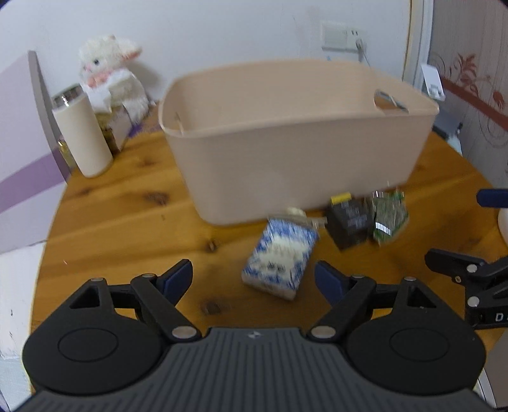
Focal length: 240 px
What's the z-distance of the blue-and-white packet at [279, 261] from the camera? I need it in millimeters. No need to be exact. Format: JSON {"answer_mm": 194}
Which one is farther, camera-wise: the wooden table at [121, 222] or the green packet at [390, 215]? Format: JSON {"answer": "wooden table"}
The white plush toy is how far from the camera? I need it in millimeters. No need to be exact. Format: JSON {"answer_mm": 374}
Of the beige tub and the cream flask, which lies nearer to the camera? Format: JSON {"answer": "beige tub"}
